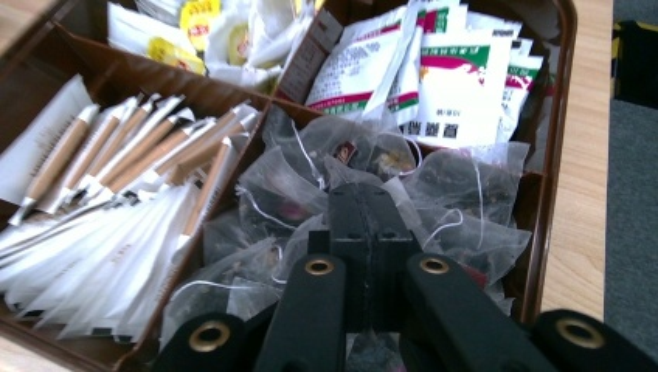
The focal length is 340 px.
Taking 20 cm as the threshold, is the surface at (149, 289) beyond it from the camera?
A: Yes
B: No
B
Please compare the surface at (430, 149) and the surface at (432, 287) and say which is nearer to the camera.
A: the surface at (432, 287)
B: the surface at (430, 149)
A
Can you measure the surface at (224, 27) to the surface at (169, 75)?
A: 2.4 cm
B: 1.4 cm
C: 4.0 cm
C
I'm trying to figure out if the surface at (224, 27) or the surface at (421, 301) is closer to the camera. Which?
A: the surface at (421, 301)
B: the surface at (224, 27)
A
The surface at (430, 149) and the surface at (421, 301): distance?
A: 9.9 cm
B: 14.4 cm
A
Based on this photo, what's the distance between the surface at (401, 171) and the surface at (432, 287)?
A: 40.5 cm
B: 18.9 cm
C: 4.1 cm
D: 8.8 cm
D
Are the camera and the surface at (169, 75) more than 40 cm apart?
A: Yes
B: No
B
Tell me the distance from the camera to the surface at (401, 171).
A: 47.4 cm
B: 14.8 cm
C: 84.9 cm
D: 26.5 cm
B
